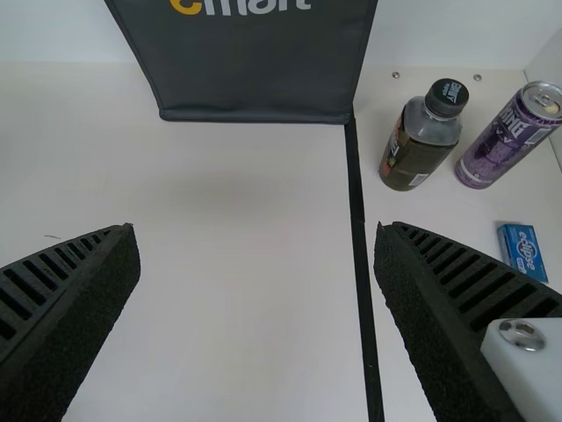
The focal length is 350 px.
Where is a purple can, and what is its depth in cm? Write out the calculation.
Location: (509, 136)
Edges: (495, 117), (528, 153)
Size in pixels = √((528 − 495)² + (153 − 117)²) = 49 px
Real size ≈ 5.6 cm
Distance = focal length × real size ÷ size in pixels = 350 × 5.6 ÷ 49 = 40.0 cm
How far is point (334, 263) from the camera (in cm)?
44.8
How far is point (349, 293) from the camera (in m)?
0.43
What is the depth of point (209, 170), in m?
0.50
